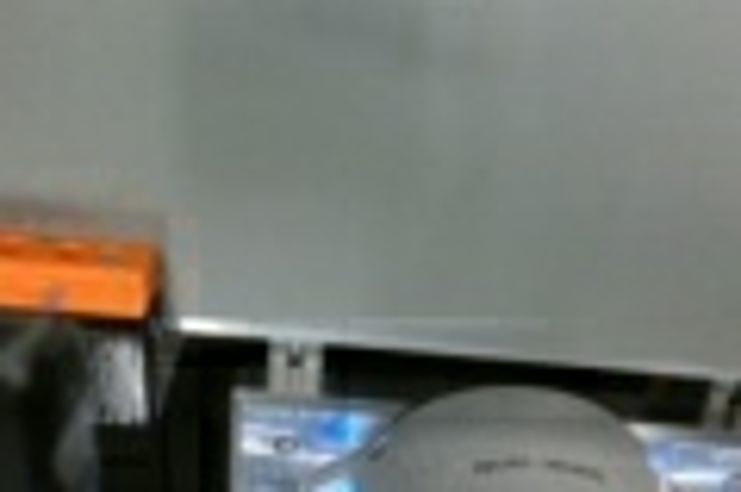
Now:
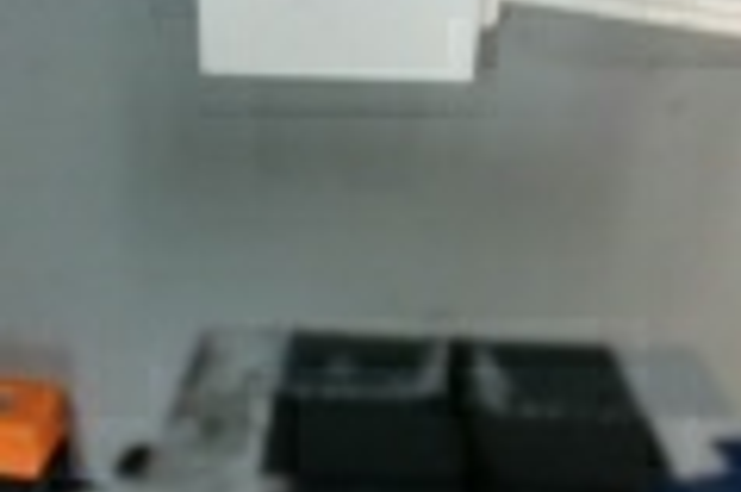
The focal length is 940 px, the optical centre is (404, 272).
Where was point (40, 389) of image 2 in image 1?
[139, 247]
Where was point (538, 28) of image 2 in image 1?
out of view
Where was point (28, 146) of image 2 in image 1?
[132, 37]
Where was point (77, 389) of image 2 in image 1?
[168, 247]
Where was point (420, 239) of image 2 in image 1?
[450, 107]
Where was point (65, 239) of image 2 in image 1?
[160, 117]
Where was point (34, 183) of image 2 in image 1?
[136, 69]
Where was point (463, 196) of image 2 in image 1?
[485, 69]
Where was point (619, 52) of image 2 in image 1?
out of view
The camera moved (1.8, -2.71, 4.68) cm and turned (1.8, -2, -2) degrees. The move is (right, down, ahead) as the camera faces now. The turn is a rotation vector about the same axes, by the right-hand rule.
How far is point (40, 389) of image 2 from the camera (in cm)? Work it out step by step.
Same point in image 1: (139, 247)
Lens distortion: small
Without the rotation = (139, 247) rotated by (-1.8, 2, 2) degrees = (175, 268)
Parallax in x = 175 - 40 = 135 px
Pixels from centre = 175 - 404 = -229 px
Depth = (focal length * move right - pixels from centre * move ahead) / parallax = (940 * 1.8 - (-229) * 4.68) / 135 = (1692 - (-1071.72)) / 135 = 2763.72 / 135 = 20.5 cm
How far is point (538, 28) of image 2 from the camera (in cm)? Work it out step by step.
Same point in image 1: out of view, so can't triangulate
Depth: about 17.2 cm
